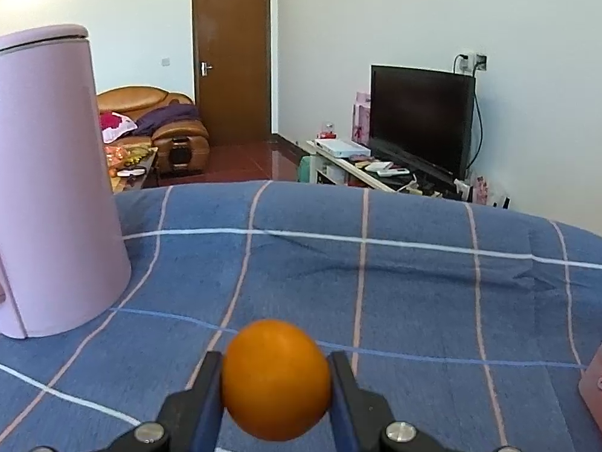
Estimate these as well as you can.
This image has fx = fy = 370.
[request] Suppose a radar at the camera lens pinged once. Would the echo off the tall pink kettle arrive before the echo off the orange at column 277, row 389?
[reply] no
[request] Someone ordered these by distance from the lens, farthest first: the orange at column 277, row 389, then the tall pink kettle. Is that correct or wrong?
[reply] wrong
[request] A curtain drawn sideways across the camera's view hides the tall pink kettle sooner than the orange at column 277, row 389. Was it drawn from the left or right?
[reply] left
[request] If a cloth were dragged sideways across the view toward the right, which would be the final one it met, the orange at column 277, row 389 or the tall pink kettle?
[reply] the orange
